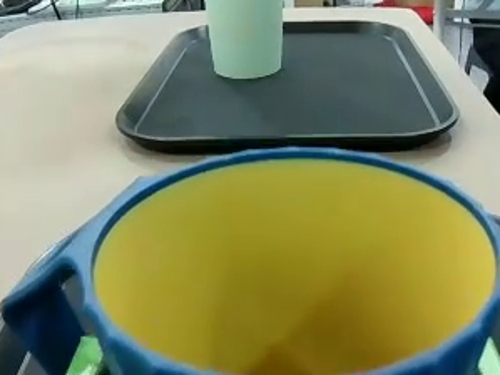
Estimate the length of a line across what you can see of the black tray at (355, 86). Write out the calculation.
Real span ≈ 27.0 cm
Edge pixels: (135, 89), (440, 86)
Span in pixels = √((440 − 135)² + (89 − 86)²) = 305 px
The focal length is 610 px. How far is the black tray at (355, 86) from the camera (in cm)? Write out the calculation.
Distance = focal length × real span ÷ span in pixels = 610 × 27.0 ÷ 305 = 54.0 cm
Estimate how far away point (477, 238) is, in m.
0.107
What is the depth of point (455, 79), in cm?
55.3
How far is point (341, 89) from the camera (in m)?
0.534
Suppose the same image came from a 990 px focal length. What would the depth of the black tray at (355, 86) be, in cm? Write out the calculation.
Distance = focal length × real span ÷ span in pixels = 990 × 27.0 ÷ 305 = 87.6 cm
